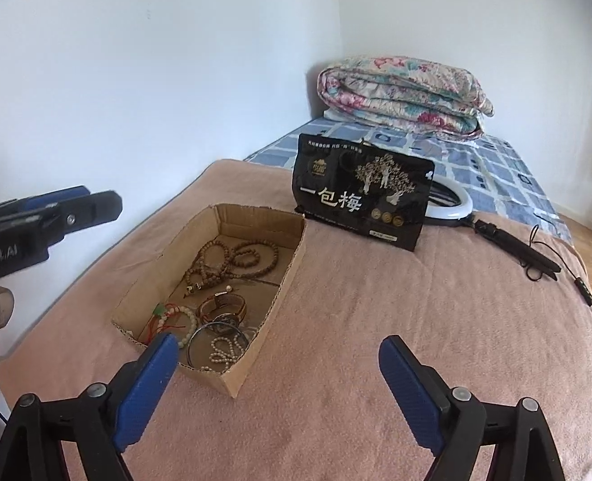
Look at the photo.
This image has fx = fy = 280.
the spot at [315, 415] or the spot at [59, 113] farther away = The spot at [59, 113].
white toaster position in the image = Not found.
the cardboard box near [273, 305] depth (from camera) = 28.2 centimeters.
the pink blanket near [363, 349] z-depth = 29.6 centimeters.
